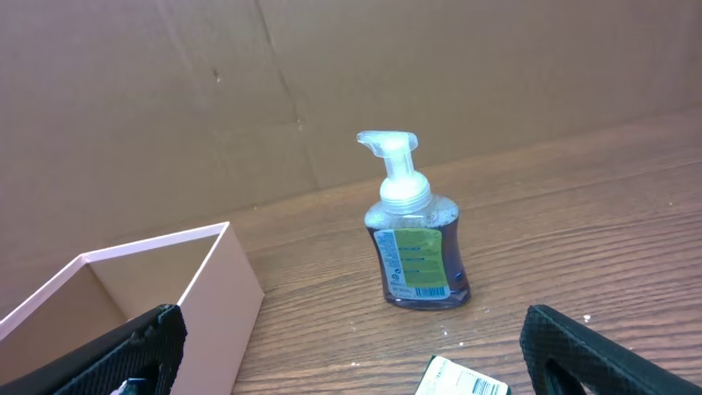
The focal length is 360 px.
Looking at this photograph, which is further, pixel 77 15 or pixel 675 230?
pixel 77 15

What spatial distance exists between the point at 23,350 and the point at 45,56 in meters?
0.461

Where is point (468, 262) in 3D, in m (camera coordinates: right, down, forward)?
(0.128, 0.070, 0.375)

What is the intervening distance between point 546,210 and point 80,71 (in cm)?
70.7

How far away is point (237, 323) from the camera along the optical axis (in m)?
0.339

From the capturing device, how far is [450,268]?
0.307m

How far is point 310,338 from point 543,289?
219mm

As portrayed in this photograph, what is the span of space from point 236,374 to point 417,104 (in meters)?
0.452

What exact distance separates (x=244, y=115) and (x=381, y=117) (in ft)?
0.741

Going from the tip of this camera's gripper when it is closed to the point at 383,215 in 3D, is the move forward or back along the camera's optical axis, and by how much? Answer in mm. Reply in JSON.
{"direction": "forward", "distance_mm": 210}

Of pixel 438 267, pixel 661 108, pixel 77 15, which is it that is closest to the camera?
pixel 438 267

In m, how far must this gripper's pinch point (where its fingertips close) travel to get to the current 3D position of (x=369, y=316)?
0.264

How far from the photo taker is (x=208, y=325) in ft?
0.957

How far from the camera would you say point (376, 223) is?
30.7 centimetres

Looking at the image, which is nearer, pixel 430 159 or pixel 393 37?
pixel 393 37

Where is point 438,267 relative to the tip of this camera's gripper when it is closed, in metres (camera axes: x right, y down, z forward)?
(0.078, 0.026, 0.211)

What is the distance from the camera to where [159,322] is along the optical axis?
0.280ft

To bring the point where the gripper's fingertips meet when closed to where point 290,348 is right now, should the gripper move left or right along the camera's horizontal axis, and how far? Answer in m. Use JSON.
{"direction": "left", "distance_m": 0.054}

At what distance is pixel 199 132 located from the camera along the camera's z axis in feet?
1.973

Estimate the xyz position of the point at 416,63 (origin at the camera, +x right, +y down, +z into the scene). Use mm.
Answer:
(105, -203, 543)

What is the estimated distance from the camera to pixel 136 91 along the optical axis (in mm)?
572

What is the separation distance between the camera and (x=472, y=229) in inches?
16.74

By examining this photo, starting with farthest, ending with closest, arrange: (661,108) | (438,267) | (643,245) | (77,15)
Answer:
(661,108)
(77,15)
(643,245)
(438,267)

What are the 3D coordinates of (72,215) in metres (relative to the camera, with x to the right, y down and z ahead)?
(-0.532, 0.038, 0.682)

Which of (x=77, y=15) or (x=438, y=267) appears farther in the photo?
(x=77, y=15)

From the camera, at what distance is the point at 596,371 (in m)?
0.067

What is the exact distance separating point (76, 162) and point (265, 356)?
54.7 centimetres
